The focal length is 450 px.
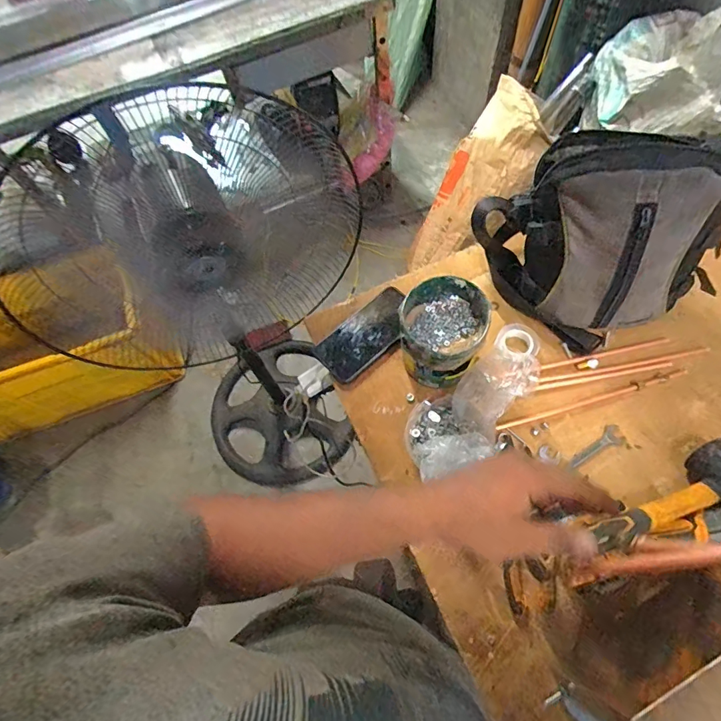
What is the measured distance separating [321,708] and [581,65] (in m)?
1.487

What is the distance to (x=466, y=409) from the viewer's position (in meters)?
0.593

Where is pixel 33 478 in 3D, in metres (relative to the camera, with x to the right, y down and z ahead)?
(-1.086, 0.395, 1.582)

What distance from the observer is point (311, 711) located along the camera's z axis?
210 millimetres

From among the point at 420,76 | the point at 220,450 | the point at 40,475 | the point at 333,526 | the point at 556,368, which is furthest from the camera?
the point at 420,76

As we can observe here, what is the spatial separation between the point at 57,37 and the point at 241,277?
868 millimetres

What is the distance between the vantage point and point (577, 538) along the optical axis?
30.7 centimetres

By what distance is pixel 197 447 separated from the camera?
57.50 inches

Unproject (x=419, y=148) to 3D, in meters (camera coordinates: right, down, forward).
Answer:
(0.271, -0.953, 1.993)

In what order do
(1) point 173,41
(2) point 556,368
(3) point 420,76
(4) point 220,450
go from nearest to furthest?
(2) point 556,368
(1) point 173,41
(4) point 220,450
(3) point 420,76

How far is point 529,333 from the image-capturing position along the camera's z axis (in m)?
0.647

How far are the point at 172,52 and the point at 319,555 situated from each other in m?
1.187

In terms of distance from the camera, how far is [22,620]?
188 mm

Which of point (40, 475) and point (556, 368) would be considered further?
point (40, 475)

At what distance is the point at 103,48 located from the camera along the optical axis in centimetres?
105.7

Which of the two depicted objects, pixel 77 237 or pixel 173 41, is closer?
pixel 173 41

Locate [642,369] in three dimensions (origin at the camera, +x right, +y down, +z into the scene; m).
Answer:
(0.410, 0.013, 0.619)

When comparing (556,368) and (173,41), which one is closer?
(556,368)

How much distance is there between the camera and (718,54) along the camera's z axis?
95.5 cm

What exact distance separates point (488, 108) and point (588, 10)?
13.50 inches

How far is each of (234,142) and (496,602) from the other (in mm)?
1600

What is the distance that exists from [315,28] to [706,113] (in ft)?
3.197

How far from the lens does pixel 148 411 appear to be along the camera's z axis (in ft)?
4.821
